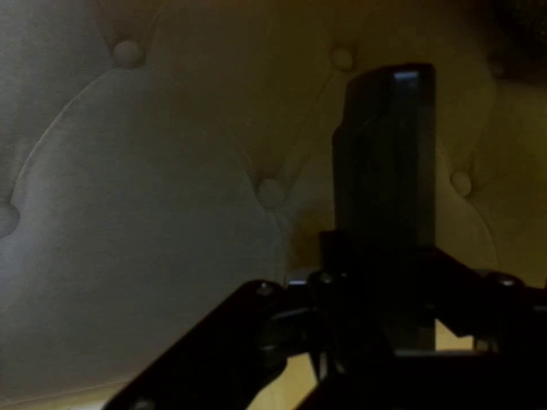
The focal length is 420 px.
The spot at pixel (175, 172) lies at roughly twenty-six centimetres from the camera.
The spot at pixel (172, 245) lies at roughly twenty-five centimetres from the camera.
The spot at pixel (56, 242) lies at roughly twenty-four centimetres from the camera.
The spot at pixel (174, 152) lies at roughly twenty-six centimetres from the camera.
